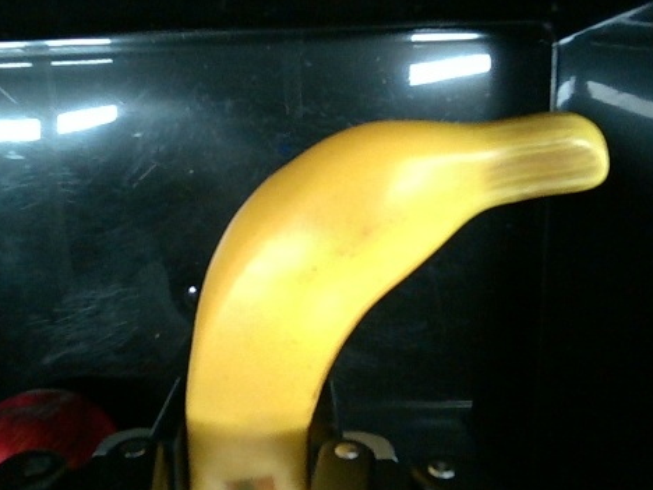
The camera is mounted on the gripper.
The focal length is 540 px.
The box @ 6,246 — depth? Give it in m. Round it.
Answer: Roughly 0.23 m.
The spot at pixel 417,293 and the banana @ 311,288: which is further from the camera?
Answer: The spot at pixel 417,293.
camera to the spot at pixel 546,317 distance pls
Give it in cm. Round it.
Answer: Roughly 24 cm.
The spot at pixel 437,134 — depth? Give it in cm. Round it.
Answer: Roughly 12 cm.
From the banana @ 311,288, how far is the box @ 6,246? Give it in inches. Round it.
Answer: Roughly 7 in.
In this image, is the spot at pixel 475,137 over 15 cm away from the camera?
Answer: No.
